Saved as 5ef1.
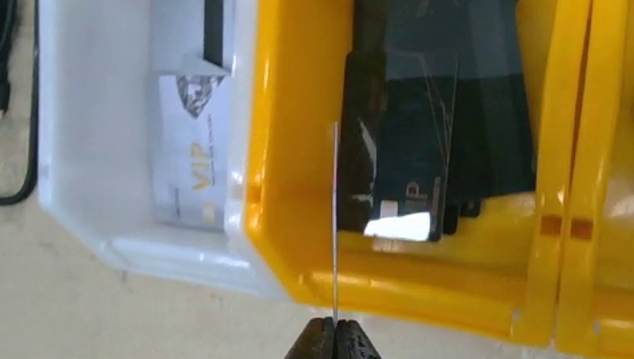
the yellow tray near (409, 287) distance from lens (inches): 9.5
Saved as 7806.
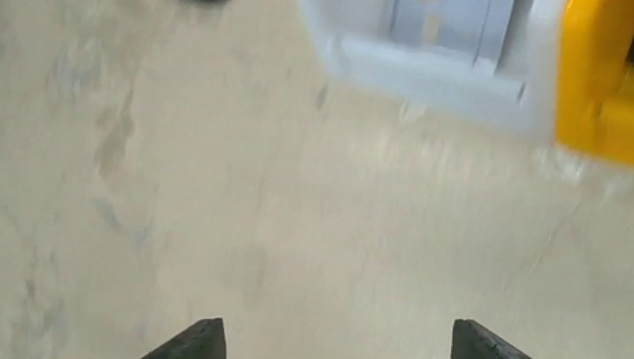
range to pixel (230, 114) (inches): 14.9
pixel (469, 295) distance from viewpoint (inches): 11.2
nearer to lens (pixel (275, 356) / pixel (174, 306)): pixel (275, 356)
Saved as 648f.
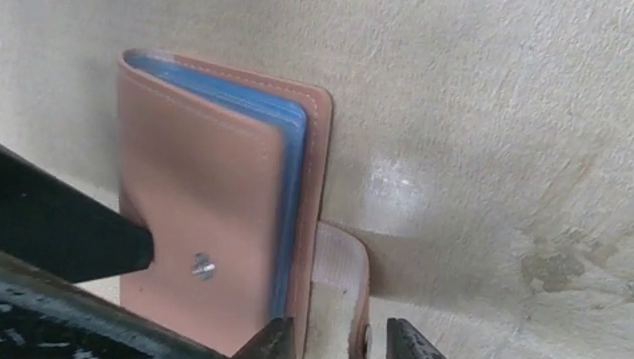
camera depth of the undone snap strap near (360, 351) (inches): 7.3
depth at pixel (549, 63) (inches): 5.4
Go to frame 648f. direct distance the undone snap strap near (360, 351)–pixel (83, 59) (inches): 5.6
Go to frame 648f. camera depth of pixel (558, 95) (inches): 5.5
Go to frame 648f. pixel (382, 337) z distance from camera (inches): 7.2
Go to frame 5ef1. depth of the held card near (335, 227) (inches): 10.8
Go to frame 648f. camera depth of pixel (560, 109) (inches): 5.5
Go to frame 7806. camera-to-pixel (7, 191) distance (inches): 21.5
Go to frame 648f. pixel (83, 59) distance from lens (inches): 8.5
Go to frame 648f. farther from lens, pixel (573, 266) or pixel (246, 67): pixel (246, 67)
